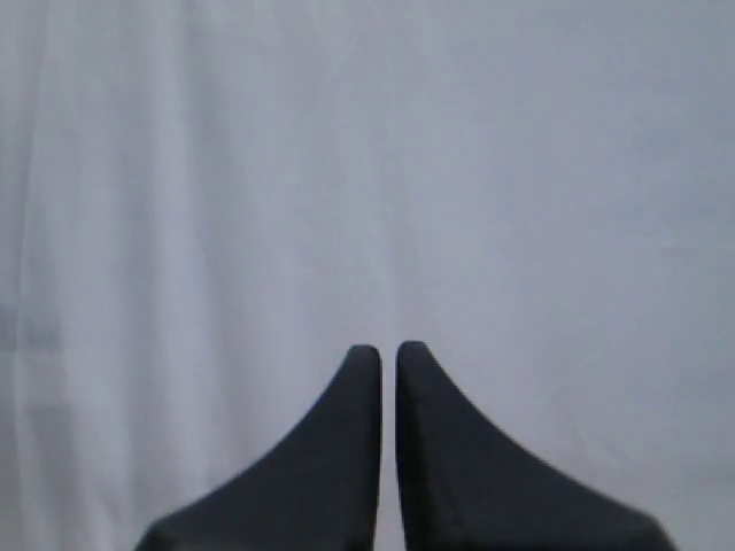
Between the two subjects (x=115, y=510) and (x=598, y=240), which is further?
(x=115, y=510)

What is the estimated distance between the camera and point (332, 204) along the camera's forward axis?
697 millimetres

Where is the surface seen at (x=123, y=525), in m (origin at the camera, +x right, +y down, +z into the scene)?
(-0.322, 0.363, 0.759)

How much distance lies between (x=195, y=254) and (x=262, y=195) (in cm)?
11.9

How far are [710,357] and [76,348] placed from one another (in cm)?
78.1

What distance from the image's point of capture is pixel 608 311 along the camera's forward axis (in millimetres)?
642

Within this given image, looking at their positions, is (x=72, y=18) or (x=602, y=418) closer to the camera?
(x=602, y=418)

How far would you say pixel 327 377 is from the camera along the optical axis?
707mm

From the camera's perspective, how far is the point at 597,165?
639 mm

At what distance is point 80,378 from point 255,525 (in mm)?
820

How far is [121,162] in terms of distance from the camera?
75.0 centimetres

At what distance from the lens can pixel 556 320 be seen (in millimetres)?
654

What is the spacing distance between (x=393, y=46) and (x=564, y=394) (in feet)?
1.50

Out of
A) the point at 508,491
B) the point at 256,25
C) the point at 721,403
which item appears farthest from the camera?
the point at 256,25

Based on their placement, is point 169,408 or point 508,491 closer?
point 508,491

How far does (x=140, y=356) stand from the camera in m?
0.75

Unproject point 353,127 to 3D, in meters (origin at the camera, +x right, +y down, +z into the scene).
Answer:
(-0.016, -0.152, 0.692)

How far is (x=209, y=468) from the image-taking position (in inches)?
28.82

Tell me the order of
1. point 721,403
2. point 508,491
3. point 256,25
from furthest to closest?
point 256,25
point 721,403
point 508,491

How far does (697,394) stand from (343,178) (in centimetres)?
46.6

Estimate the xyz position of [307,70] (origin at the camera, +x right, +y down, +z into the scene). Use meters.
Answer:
(-0.073, -0.225, 0.704)

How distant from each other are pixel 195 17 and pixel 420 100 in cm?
31.4

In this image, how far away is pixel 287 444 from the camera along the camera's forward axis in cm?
7.6
